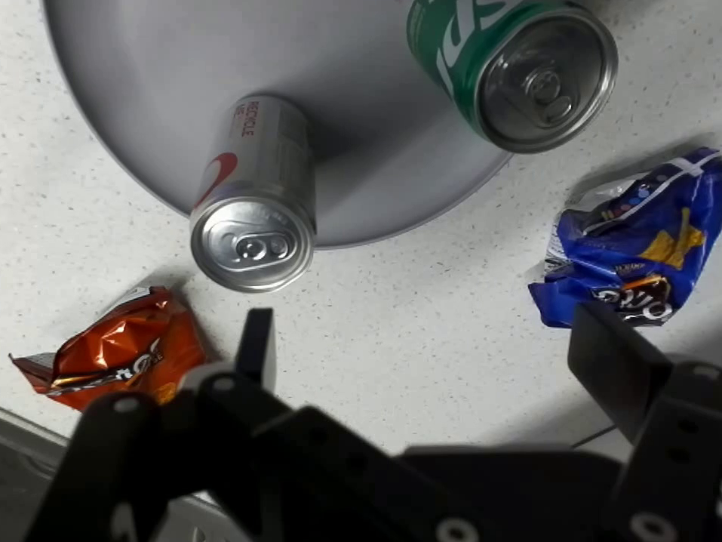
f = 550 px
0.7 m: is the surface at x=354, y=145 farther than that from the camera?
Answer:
No
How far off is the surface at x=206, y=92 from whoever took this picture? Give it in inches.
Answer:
That's 11.7 in.
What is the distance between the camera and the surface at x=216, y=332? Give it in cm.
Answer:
That's 41.2 cm.
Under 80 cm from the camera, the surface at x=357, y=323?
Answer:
Yes
